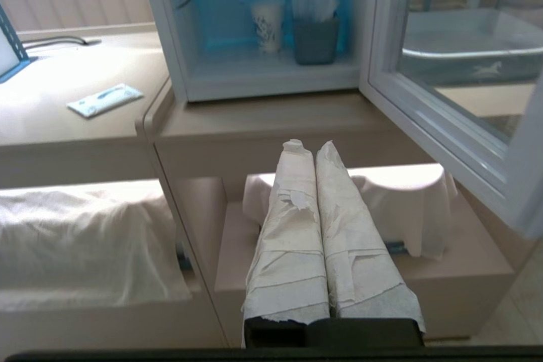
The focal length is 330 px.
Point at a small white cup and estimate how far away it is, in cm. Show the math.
Position in the image: (269, 47)
Opposite edges: (256, 26), (282, 26)
Size in pixels = 282 - 256 = 26 px
Actual size: about 5.2 cm
Depth = focal length * actual size / size in pixels = 330 * 5.2 / 26 = 66.0 cm
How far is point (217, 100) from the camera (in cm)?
63.4
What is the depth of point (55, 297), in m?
0.889
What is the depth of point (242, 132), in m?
0.553
